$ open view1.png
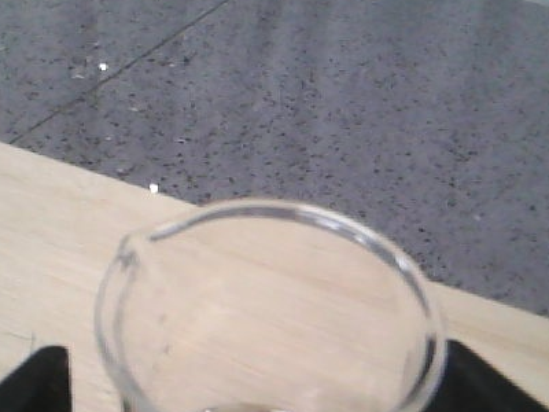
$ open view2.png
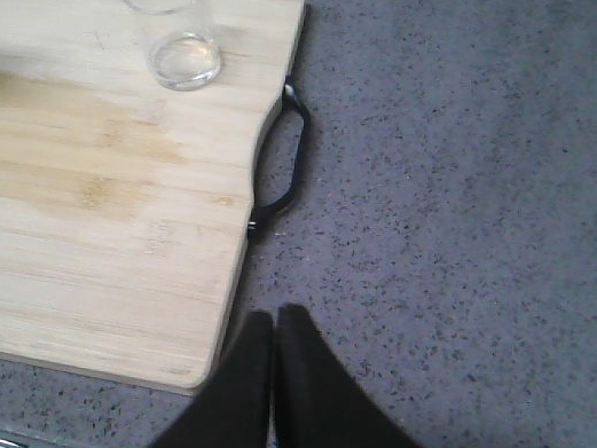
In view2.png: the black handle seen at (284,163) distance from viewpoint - 32.4cm
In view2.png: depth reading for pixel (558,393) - 26.1cm
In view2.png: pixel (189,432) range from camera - 7.3cm
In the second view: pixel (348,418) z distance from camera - 7.7cm
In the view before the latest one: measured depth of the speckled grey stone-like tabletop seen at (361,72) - 34.2cm
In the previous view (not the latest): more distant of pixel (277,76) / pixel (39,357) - pixel (277,76)
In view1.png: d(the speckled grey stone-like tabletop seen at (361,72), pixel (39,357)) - 26.7cm
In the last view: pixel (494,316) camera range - 27.9cm
